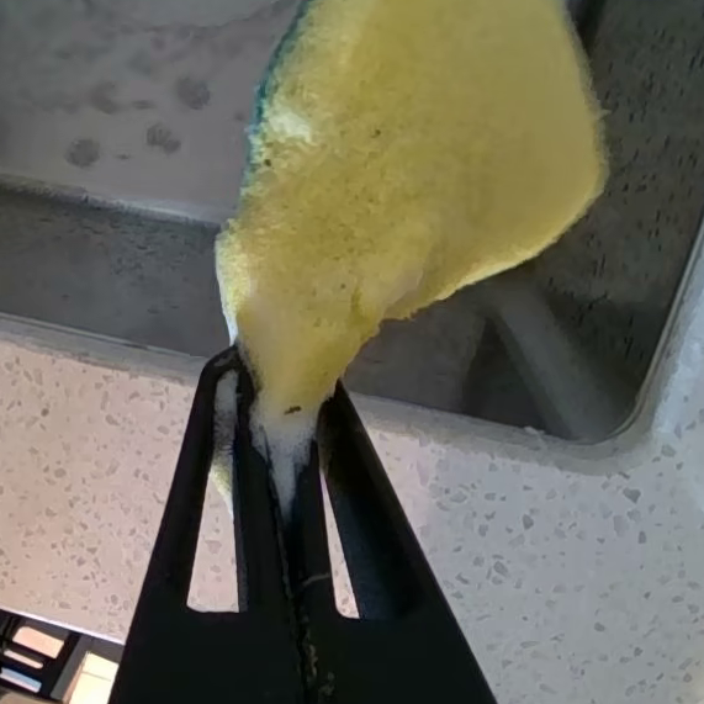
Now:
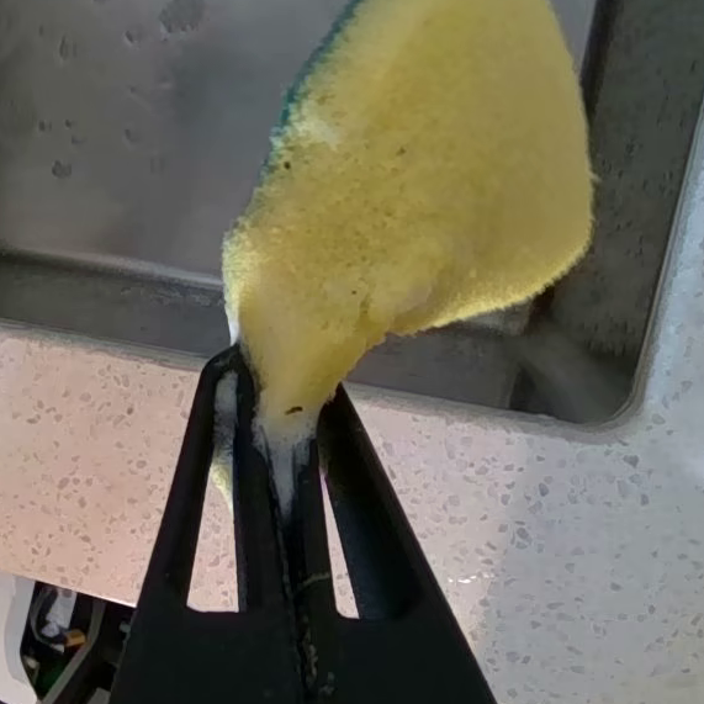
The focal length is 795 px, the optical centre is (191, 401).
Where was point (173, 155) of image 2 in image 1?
[100, 54]
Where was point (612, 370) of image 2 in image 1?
[609, 370]
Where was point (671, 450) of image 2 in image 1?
[679, 485]
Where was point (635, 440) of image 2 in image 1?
[639, 473]
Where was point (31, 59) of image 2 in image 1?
out of view
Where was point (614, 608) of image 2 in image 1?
[596, 649]
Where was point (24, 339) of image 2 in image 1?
out of view
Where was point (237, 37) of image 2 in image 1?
out of view
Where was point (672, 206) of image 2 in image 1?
out of view
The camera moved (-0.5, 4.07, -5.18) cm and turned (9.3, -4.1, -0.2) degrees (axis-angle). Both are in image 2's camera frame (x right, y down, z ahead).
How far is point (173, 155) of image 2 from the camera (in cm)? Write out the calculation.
Same point in image 1: (100, 54)
Lens distortion: small
Corrected for the turn = (100, 54) rotated by (-9.3, 4.1, 0.2) degrees = (162, 200)
Shift in y = 200 - 155 = 45 px
Pixels from centre = 200 - 401 = -201 px
Depth = (focal length · move down - pixels from centre · move ahead) / shift = (795 · 4.07 - (-201) · (-5.18)) / 45 = (3235.65 - 1041.18) / 45 = 2194.47 / 45 = 48.8 cm
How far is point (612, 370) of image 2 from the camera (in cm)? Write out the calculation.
Same point in image 1: (609, 370)
Lens distortion: small
Corrected for the turn = (609, 370) rotated by (-9.3, 4.1, 0.2) degrees = (688, 503)
Shift in y = 503 - 370 = 133 px
Pixels from centre = 503 - 401 = 102 px
Depth = (focal length · move down - pixels from centre · move ahead) / shift = (795 · 4.07 - 102 · (-5.18)) / 133 = (3235.65 - (-528.36)) / 133 = 3764.01 / 133 = 28.3 cm
